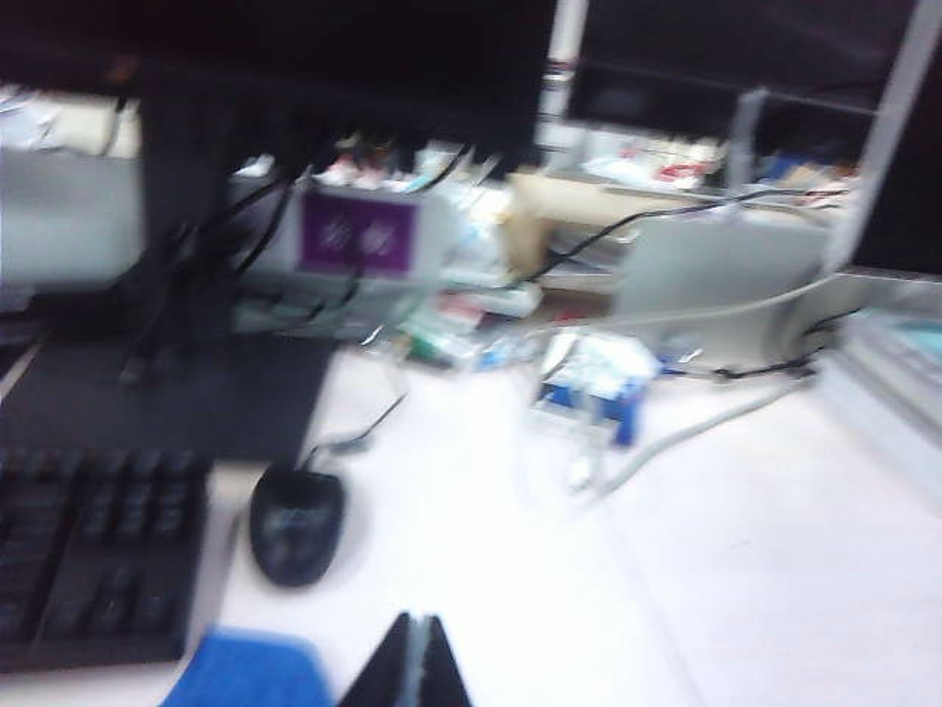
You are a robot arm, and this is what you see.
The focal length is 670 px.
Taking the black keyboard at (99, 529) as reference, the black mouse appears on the right side in the photo.
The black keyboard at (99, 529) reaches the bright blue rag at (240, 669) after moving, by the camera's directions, 0.091 meters to the right, 0.063 meters down and 0.032 meters back.
